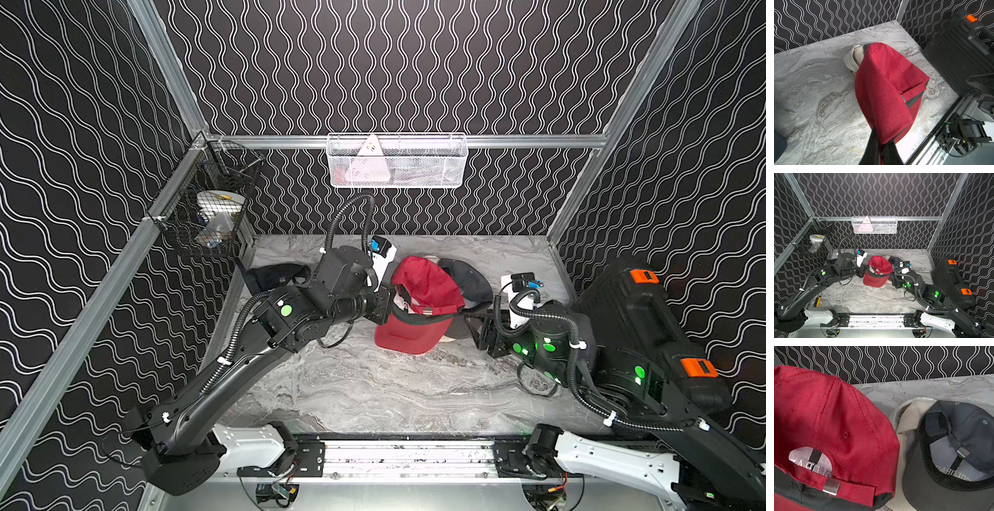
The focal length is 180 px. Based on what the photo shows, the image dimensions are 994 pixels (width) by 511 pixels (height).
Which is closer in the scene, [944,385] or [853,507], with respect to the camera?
[853,507]

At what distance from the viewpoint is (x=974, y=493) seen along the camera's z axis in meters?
0.354

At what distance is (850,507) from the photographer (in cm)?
20.0

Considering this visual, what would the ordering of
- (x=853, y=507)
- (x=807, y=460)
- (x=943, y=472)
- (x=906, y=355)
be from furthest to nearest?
(x=906, y=355)
(x=943, y=472)
(x=807, y=460)
(x=853, y=507)

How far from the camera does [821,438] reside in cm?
22.8

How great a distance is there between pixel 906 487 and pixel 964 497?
11.0 centimetres

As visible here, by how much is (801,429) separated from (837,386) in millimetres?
69

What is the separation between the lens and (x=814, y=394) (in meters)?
0.216

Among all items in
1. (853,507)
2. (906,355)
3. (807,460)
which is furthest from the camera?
(906,355)

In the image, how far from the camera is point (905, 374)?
725 millimetres

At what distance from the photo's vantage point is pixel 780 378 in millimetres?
201

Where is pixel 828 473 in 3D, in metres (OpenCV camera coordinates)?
(-0.075, 0.056, 0.227)

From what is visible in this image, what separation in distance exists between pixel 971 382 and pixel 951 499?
0.399 metres

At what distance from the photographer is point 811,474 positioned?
212mm

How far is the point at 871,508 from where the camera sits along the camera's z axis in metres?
0.199

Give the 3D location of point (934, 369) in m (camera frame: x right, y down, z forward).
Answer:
(0.164, -0.185, 0.686)

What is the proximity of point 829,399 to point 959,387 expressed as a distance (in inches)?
20.50

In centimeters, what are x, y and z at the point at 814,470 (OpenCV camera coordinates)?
(-9.3, 5.2, 22.4)

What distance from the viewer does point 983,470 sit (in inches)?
15.50

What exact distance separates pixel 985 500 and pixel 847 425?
11.17 inches

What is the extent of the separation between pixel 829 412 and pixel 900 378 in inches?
22.02

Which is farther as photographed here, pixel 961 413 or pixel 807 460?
pixel 961 413

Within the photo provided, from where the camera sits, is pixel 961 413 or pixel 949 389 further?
pixel 949 389
